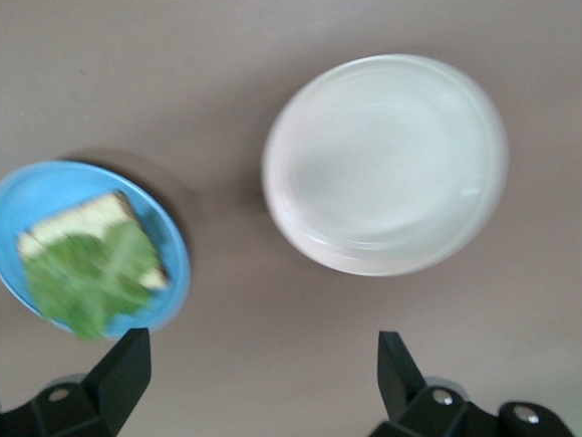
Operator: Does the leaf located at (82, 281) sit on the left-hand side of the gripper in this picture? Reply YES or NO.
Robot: YES
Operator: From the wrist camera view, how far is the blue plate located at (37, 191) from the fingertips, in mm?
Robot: Approx. 308 millimetres
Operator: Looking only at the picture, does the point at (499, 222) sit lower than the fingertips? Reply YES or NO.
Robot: NO
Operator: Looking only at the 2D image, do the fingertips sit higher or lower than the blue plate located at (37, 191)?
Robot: Lower
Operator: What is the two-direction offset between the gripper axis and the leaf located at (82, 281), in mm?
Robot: Left: 196 millimetres, down: 49 millimetres
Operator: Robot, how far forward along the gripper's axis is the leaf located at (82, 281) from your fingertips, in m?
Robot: Approx. 0.217 metres
